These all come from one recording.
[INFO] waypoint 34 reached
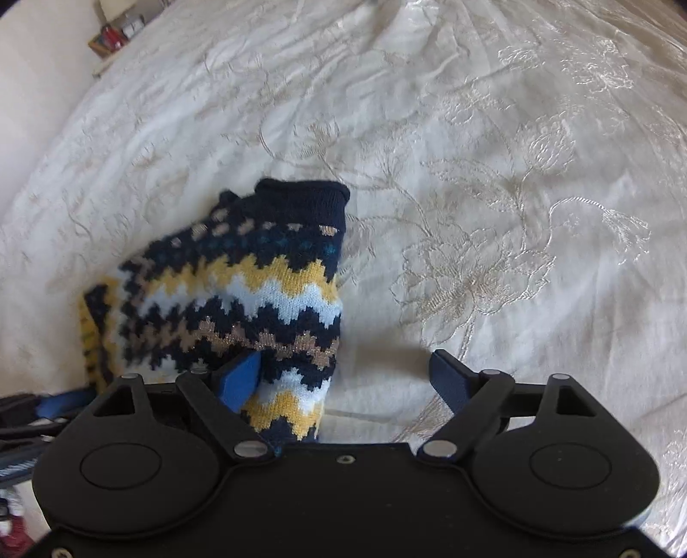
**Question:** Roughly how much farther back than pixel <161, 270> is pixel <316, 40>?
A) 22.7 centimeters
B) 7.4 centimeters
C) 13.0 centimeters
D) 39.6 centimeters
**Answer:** C)

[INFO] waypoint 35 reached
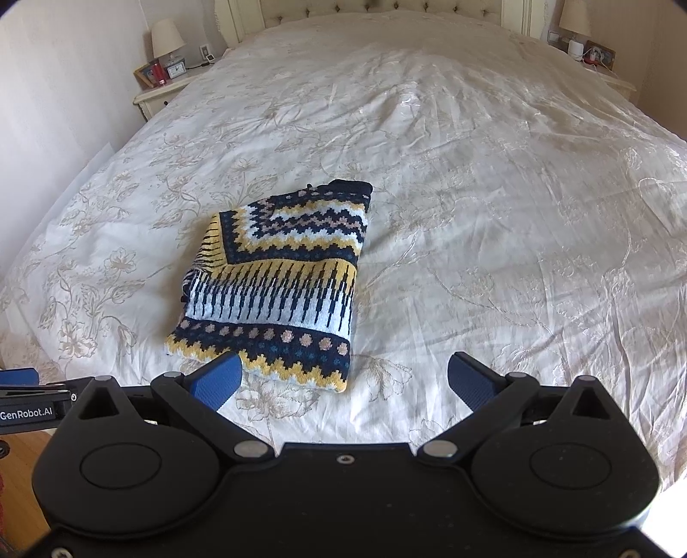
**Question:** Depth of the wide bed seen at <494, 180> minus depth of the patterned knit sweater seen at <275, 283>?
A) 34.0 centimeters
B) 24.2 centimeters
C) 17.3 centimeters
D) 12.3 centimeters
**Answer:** D)

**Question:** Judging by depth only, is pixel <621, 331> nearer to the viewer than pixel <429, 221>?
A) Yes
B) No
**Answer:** A)

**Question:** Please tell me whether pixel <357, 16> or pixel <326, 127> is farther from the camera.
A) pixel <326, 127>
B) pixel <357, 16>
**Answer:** B)

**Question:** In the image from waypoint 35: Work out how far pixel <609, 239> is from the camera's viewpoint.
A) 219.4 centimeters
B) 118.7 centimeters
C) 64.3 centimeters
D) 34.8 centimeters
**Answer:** D)

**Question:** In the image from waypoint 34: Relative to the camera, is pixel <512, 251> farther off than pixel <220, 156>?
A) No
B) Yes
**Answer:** A)

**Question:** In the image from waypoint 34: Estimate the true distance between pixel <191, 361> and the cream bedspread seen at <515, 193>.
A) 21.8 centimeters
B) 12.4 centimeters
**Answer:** A)

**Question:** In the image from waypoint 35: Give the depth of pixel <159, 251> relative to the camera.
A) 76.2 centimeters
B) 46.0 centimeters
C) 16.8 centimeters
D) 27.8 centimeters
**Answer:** B)

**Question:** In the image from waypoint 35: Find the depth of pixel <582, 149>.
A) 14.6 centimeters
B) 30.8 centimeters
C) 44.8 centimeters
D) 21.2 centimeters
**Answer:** C)

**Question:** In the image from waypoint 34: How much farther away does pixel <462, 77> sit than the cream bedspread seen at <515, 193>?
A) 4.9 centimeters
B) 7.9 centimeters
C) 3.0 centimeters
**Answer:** A)

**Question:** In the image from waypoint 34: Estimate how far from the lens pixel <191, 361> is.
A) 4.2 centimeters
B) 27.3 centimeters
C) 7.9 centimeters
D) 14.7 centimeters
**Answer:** D)

